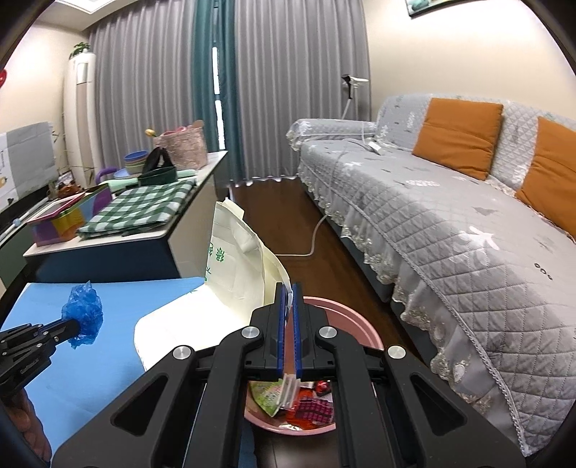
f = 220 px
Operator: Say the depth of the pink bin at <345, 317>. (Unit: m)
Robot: Roughly 0.363 m from the viewpoint.
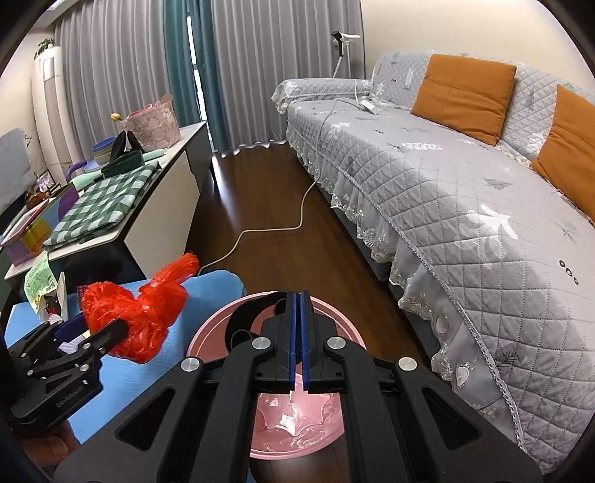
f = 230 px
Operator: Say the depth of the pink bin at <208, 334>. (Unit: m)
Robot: Roughly 0.309 m from the viewpoint.
